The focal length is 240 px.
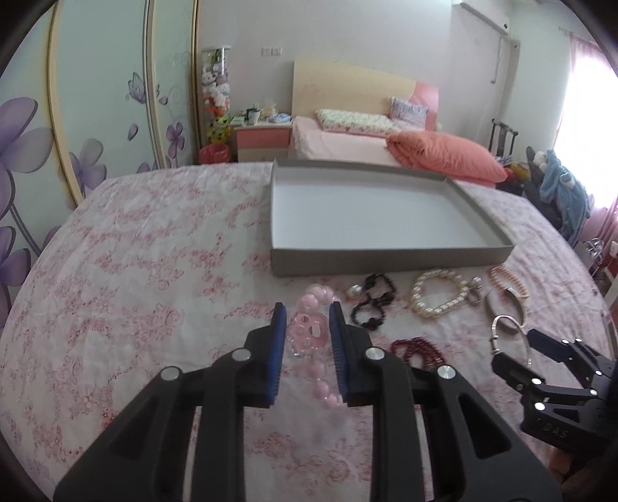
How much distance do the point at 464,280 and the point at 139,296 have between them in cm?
35.1

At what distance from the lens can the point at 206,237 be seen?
0.253 m

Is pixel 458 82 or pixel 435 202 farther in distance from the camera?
pixel 458 82

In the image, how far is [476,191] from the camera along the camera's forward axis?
1.462 feet

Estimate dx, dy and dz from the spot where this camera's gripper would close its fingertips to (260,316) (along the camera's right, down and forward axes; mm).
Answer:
(-38, 18, 58)

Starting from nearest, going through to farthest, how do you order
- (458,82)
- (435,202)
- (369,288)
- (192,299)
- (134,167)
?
(192,299)
(369,288)
(435,202)
(134,167)
(458,82)

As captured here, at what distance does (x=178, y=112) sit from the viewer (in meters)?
1.377

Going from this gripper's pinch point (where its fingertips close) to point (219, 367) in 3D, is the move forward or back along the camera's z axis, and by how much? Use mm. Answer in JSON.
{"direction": "back", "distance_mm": 66}

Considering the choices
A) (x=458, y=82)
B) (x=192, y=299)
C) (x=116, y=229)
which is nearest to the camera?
(x=192, y=299)

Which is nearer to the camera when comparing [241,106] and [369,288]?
[369,288]

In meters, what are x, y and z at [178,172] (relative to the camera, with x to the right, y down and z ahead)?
(-0.241, -0.148, 0.378)

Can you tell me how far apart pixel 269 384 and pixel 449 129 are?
3.001 m

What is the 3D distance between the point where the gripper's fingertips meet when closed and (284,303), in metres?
0.073

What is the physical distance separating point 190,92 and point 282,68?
0.828 metres

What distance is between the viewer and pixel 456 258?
230 mm

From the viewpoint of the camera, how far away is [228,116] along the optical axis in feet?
5.670

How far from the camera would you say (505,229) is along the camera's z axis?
0.331m

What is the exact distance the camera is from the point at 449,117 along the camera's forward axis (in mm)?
2020

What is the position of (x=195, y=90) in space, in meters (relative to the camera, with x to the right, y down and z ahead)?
(-0.987, -1.418, 1.559)

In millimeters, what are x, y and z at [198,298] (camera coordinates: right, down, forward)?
(-98, 41, 194)

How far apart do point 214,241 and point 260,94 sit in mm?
2092

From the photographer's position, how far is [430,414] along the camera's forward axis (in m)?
0.054

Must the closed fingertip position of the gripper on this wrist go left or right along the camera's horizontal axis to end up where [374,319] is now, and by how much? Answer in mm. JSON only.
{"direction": "right", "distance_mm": 54}

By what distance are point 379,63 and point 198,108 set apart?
1720 mm

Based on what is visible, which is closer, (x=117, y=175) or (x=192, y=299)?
(x=192, y=299)

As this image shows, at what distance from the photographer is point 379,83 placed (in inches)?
68.03

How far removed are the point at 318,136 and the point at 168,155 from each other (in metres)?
1.061
